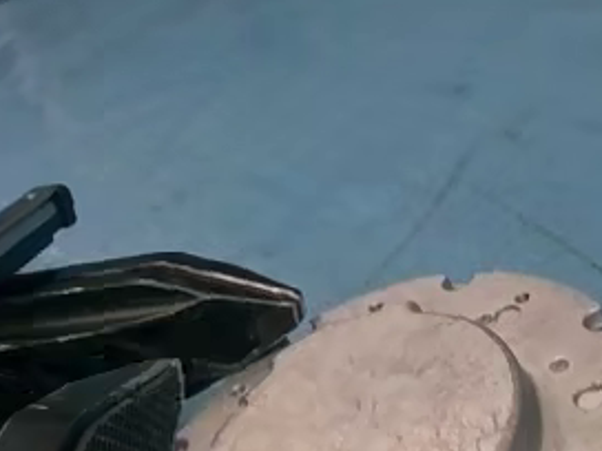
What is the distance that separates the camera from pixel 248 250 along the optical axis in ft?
0.910

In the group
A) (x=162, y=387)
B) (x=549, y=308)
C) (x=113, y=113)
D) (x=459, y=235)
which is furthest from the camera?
(x=113, y=113)

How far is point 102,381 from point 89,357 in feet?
0.276

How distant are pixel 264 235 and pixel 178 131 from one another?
11.2 centimetres

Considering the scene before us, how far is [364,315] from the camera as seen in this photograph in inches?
6.34

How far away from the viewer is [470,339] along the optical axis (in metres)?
0.140

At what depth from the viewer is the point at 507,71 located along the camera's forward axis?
301mm

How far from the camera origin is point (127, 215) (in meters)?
0.334

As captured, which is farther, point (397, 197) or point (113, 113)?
point (113, 113)

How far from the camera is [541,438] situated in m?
0.128

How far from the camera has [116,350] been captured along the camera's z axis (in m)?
0.174

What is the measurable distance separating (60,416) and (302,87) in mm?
289

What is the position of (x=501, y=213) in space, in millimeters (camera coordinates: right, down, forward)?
(55, -3, 239)

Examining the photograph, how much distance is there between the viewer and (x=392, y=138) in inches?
11.68

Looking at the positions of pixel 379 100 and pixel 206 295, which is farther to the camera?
pixel 379 100

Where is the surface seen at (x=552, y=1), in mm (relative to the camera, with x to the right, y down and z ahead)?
(95, -85, 332)

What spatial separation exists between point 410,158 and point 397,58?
77 mm

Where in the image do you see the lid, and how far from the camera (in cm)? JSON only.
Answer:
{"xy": [368, 447], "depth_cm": 13.1}
